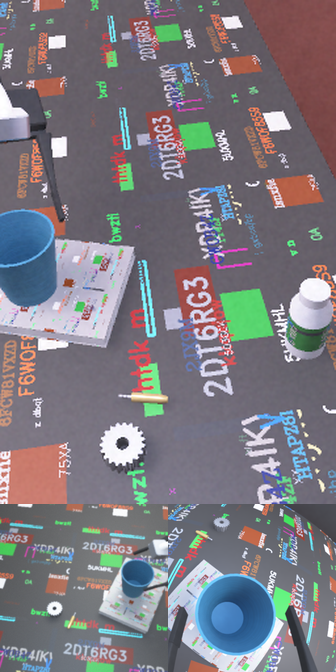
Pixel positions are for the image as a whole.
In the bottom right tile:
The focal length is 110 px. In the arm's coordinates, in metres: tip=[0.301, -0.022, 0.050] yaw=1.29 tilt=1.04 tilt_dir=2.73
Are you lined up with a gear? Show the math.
Gear: pixel (221, 526)
Where the gripper would land, going straight down: (225, 617)
Gap right in the picture ≈ -0.016 m
Gap up in the picture ≈ 0.216 m
Picture right, in the arm's axes = (cos(yaw), sin(yaw)) = (cos(1.29), sin(1.29)) = (0.277, 0.961)
Picture up, in the arm's axes = (-sin(yaw), cos(yaw)) = (-0.961, 0.277)
Move = gap right × picture right + gap up × picture up = -0.016 × (0.277, 0.961) + 0.216 × (-0.961, 0.277) = (-0.212, 0.044) m
New position = tip + move = (0.301, -0.022) + (-0.212, 0.044) = (0.089, 0.022) m
Length of the move = √((-0.212)² + 0.044²) = 0.217 m
Lined up (within 0.02 m)? 0.217 ≥ 0.02, so no
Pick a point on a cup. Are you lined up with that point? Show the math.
Cup: pixel (235, 614)
Where the gripper would land, going straight down: (225, 617)
Gap right in the picture ≈ 0.017 m
Gap up in the picture ≈ 0.005 m
Picture right, in the arm's axes = (cos(yaw), sin(yaw)) = (cos(1.29), sin(1.29)) = (0.277, 0.961)
Picture up, in the arm's axes = (-sin(yaw), cos(yaw)) = (-0.961, 0.277)
Move = gap right × picture right + gap up × picture up = 0.017 × (0.277, 0.961) + 0.005 × (-0.961, 0.277) = (0.000, 0.018) m
New position = tip + move = (0.301, -0.022) + (0.000, 0.018) = (0.301, -0.004) m
Length of the move = √(0.000² + 0.018²) = 0.018 m
Lined up (within 0.02 m)? 0.018 < 0.02, so yes
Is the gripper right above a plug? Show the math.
Plug: pixel (203, 535)
Where the gripper would land, going straight down: (225, 617)
Gap right in the picture ≈ -0.057 m
Gap up in the picture ≈ 0.189 m
Picture right, in the arm's axes = (cos(yaw), sin(yaw)) = (cos(1.29), sin(1.29)) = (0.277, 0.961)
Picture up, in the arm's axes = (-sin(yaw), cos(yaw)) = (-0.961, 0.277)
Move = gap right × picture right + gap up × picture up = -0.057 × (0.277, 0.961) + 0.189 × (-0.961, 0.277) = (-0.197, -0.002) m
New position = tip + move = (0.301, -0.022) + (-0.197, -0.002) = (0.104, -0.024) m
Length of the move = √((-0.197)² + (-0.002)²) = 0.197 m
Lined up (within 0.02 m)? 0.197 ≥ 0.02, so no
